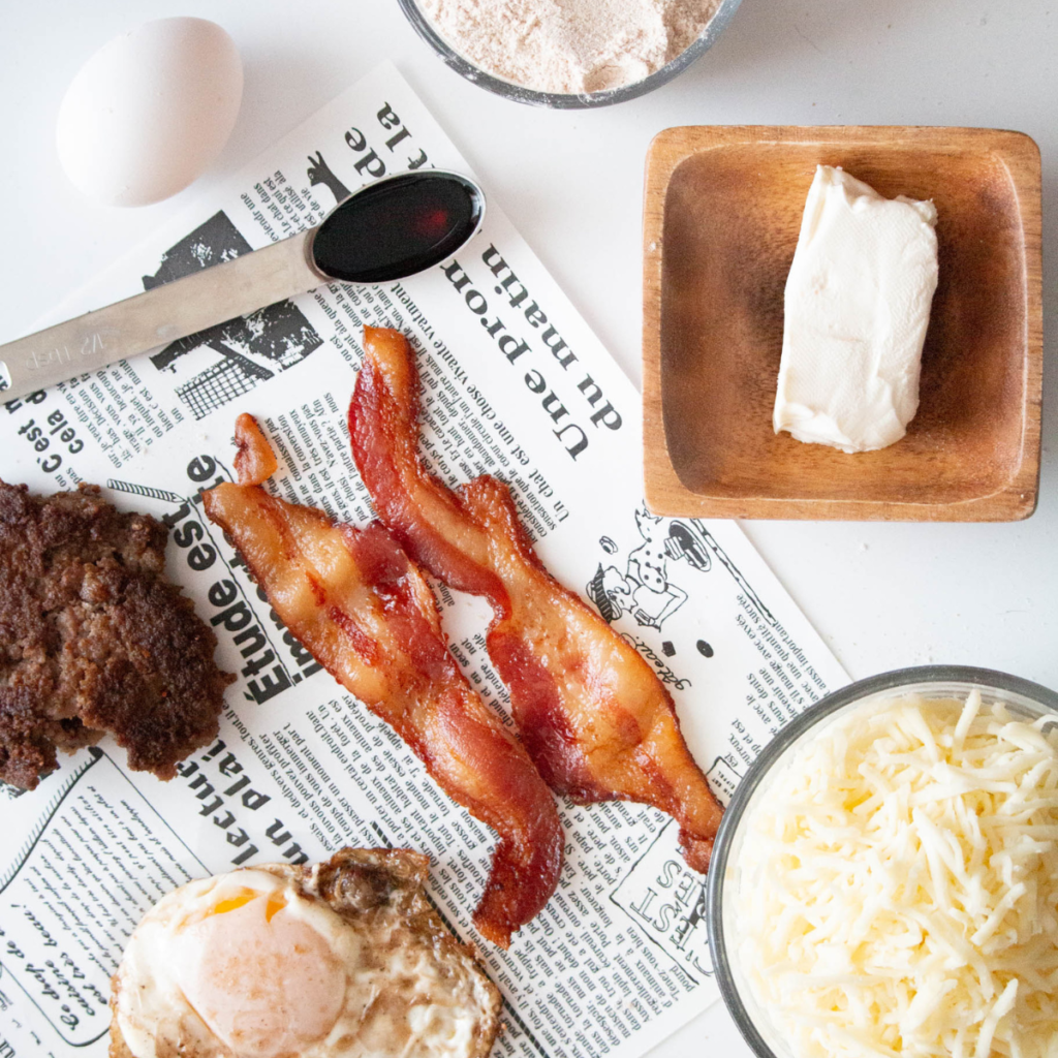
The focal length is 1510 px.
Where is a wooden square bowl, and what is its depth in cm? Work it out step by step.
Location: (742, 325)
Edges: (644, 291), (1040, 364)
Apparent size = √((1040 - 644)² + (364 - 291)²) = 403 px
Actual size ≈ 10.3 cm
Depth = focal length × actual size / apparent size = 1510 × 10.3 / 403 = 38.6 cm
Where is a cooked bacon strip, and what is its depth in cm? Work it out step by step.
Location: (531, 619)
Edges: (358, 378), (705, 869)
Apparent size = √((705 - 358)² + (869 - 378)²) = 601 px
Actual size ≈ 16.7 cm
Depth = focal length × actual size / apparent size = 1510 × 16.7 / 601 = 42.0 cm
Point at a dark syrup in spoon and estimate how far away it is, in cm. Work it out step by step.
Location: (397, 226)
Edges: (314, 258), (481, 196)
Apparent size = √((481 - 314)² + (258 - 196)²) = 178 px
Actual size ≈ 4.9 cm
Depth = focal length × actual size / apparent size = 1510 × 4.9 / 178 = 41.6 cm
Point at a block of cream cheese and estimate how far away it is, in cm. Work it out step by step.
Location: (856, 315)
Edges: (841, 448), (869, 188)
Apparent size = √((869 - 841)² + (448 - 188)²) = 262 px
Actual size ≈ 6.5 cm
Depth = focal length × actual size / apparent size = 1510 × 6.5 / 262 = 37.5 cm
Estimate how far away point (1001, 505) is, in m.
0.373
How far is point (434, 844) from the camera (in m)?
0.424
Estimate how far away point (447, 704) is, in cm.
42.1
